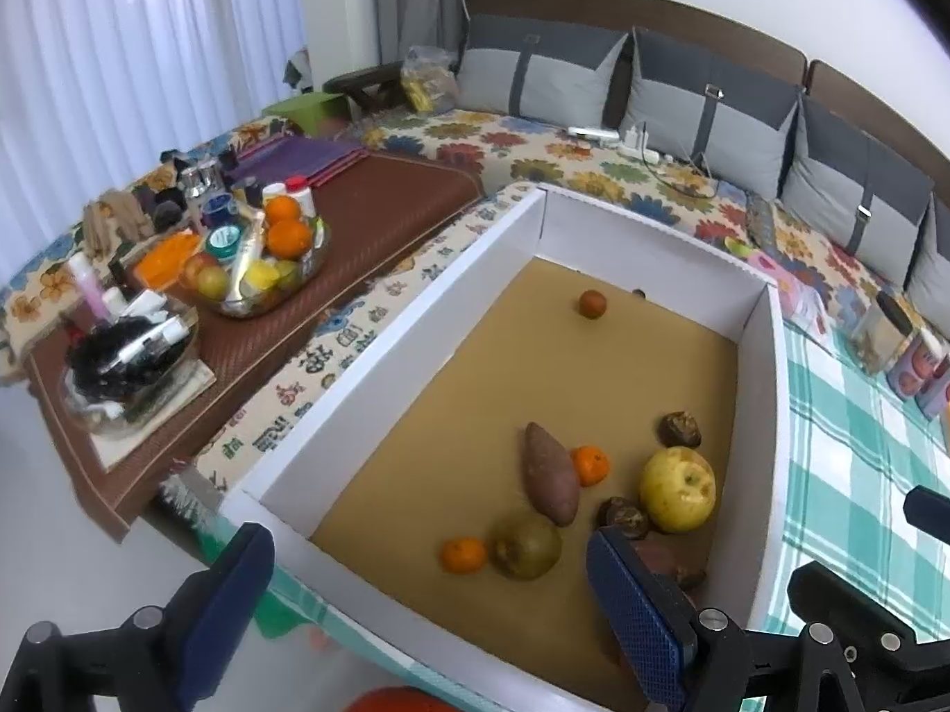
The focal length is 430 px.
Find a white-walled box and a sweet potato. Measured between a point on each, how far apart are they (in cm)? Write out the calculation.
White-walled box: at (604, 241), depth ≈ 45.4 cm
Sweet potato: at (549, 473), depth ≈ 30.7 cm
Difference in the image plane ≈ 27.7 cm
Depth difference = 45.4 - 30.7 = 14.7 cm
Distance = √(difference in the image plane² + depth difference²) = √(27.7² + 14.7²) = 31.4 cm
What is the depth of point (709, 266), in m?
0.390
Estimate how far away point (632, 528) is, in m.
0.289
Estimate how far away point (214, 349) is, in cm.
55.7
